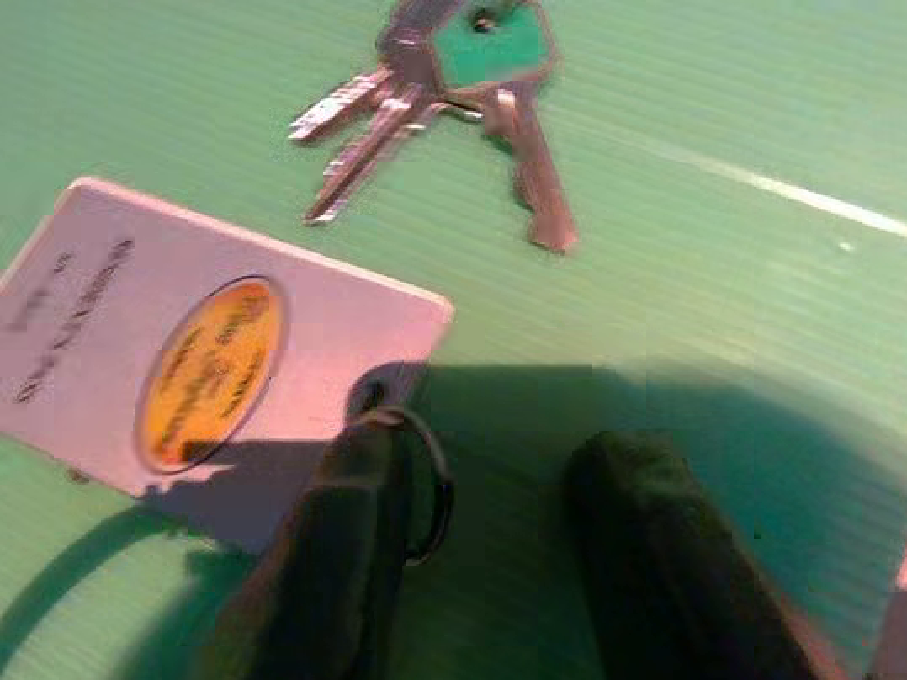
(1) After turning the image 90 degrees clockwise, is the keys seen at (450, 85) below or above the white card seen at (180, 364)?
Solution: below
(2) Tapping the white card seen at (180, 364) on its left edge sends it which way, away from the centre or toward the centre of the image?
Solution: toward the centre
